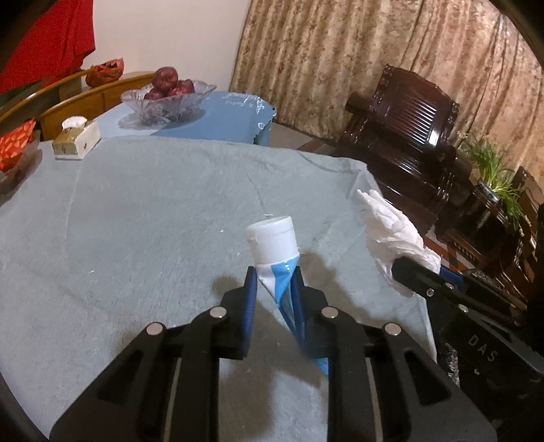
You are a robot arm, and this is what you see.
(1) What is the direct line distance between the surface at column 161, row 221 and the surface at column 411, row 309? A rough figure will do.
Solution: 0.32 m
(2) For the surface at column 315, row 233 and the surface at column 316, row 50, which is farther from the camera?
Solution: The surface at column 316, row 50
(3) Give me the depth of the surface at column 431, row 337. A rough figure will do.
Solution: 0.16 m
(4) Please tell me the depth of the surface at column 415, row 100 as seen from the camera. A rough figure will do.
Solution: 1.16 m
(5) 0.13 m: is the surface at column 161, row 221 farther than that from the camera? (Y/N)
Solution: Y
